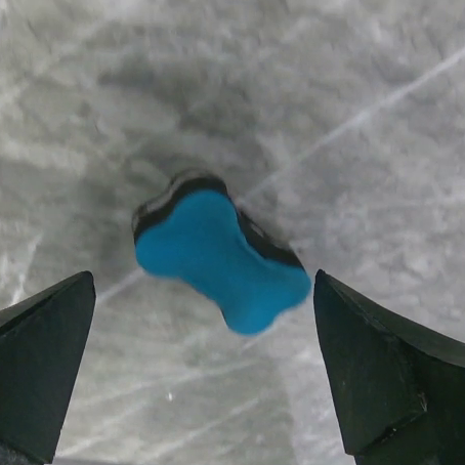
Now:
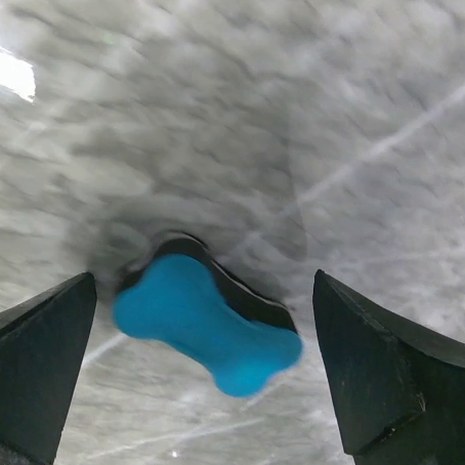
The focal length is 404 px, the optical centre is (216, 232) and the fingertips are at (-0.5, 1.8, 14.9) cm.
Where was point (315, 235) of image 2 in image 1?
[327, 179]
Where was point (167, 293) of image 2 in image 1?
[190, 231]
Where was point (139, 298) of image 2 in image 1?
[162, 236]
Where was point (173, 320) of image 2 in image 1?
[194, 257]
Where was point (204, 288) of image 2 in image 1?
[227, 226]
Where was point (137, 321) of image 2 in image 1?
[159, 259]
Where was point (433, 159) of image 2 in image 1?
[442, 108]
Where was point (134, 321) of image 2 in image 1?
[155, 259]
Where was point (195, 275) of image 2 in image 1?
[220, 212]
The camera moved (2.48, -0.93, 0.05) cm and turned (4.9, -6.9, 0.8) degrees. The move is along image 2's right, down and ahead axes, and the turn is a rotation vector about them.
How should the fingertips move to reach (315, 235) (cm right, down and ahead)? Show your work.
Same point in image 1: (327, 179)
Lens distortion: small
Corrected for the turn = (327, 179) rotated by (-4.9, 6.9, -0.8) degrees = (380, 210)
Shift in x = 380 - 315 = 65 px
Pixels from centre = 380 - 216 = 164 px
Depth = (focal length × move right - pixels from centre × move ahead) / shift = (404 × 2.48 - 164 × 0.05) / 65 = (1001.92 - 8.2) / 65 = 993.72 / 65 = 15.3 cm
Right of the camera = (x - centre x) × depth / focal length = (315 - 216) × 15.3 / 404 = 3.7 cm
Down from the camera = (y - centre y) × depth / focal length = (235 - 232) × 15.3 / 404 = 0.1 cm
Offset = (right, down, depth) - fingertips = (3.7, 0.1, 15.3) - (-0.5, 1.8, 14.9) = (4.2, -1.7, 0.4) cm
If I closed now, would that point be between the fingertips? no
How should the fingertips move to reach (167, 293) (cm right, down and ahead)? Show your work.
Same point in image 1: (190, 231)
Lens distortion: small
Corrected for the turn = (190, 231) rotated by (-4.9, 6.9, -0.8) degrees = (239, 266)
Shift in x = 239 - 167 = 72 px
Pixels from centre = 239 - 216 = 23 px
Depth = (focal length × move right - pixels from centre × move ahead) / shift = (404 × 2.48 - 23 × 0.05) / 72 = (1001.92 - 1.15) / 72 = 1000.77 / 72 = 13.9 cm
Right of the camera = (x - centre x) × depth / focal length = (167 - 216) × 13.9 / 404 = -1.7 cm
Down from the camera = (y - centre y) × depth / focal length = (293 - 232) × 13.9 / 404 = 2.1 cm
Offset = (right, down, depth) - fingertips = (-1.7, 2.1, 13.9) - (-0.5, 1.8, 14.9) = (-1.2, 0.3, -1.0) cm
If I closed now, would that point be between the fingertips? yes
